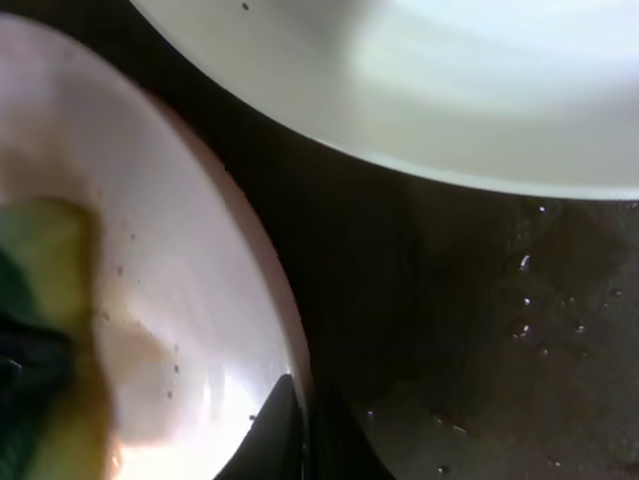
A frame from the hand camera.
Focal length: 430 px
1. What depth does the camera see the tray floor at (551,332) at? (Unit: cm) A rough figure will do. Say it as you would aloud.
Eight centimetres.
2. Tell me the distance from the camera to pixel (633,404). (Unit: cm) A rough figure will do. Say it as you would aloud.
Eight centimetres.
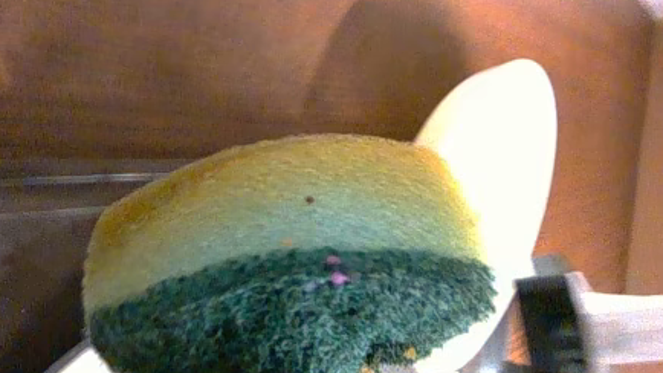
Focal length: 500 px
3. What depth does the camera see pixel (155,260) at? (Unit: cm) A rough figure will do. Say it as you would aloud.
Seven centimetres.
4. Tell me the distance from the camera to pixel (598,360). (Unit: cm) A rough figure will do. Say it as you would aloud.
Twenty centimetres.
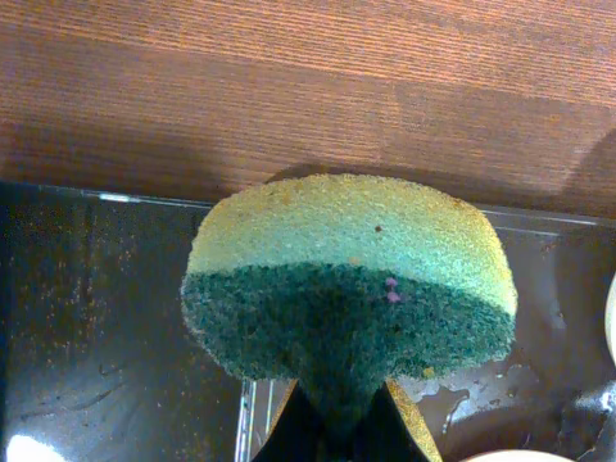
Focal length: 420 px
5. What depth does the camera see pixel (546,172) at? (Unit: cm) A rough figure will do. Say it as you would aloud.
Twenty-seven centimetres.
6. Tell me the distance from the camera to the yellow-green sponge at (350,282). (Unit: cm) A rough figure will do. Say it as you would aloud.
Seven centimetres.
